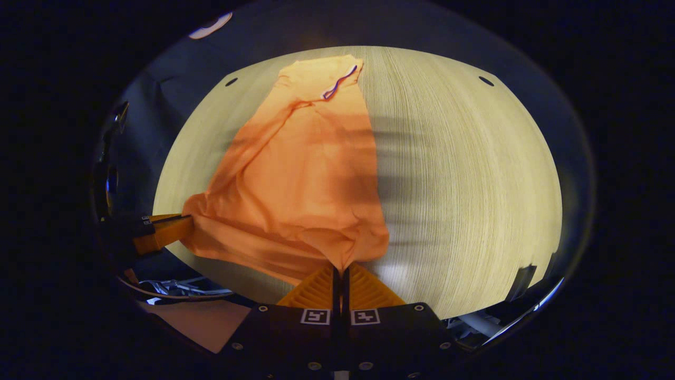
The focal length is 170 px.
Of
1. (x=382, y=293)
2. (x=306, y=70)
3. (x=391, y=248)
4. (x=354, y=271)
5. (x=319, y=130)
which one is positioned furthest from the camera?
(x=306, y=70)

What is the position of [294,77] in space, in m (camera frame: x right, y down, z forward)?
(-0.088, -0.265, 0.252)

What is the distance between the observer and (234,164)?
205 millimetres

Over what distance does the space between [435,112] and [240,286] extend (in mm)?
415

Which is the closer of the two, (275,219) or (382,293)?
(382,293)

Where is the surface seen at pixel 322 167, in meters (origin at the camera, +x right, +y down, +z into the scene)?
(-0.018, -0.035, 0.190)

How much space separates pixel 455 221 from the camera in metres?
0.155

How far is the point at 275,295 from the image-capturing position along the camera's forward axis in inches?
6.62

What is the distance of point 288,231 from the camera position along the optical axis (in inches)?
6.90

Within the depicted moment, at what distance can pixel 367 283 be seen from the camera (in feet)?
0.352

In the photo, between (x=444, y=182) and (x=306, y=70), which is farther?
(x=306, y=70)

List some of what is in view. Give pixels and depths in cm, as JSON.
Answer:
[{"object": "table", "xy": [464, 179], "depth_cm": 16.5}]

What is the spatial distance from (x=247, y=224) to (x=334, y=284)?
5.46 inches

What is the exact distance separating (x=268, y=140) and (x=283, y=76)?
0.207m

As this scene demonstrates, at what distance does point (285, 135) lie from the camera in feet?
0.692

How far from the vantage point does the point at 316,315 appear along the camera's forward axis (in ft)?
0.208

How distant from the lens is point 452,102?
0.670ft

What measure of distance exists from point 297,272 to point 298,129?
20.4cm
